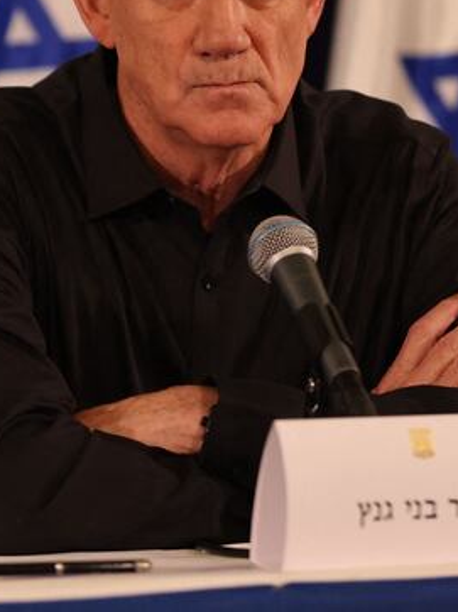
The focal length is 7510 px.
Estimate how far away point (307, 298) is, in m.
4.952
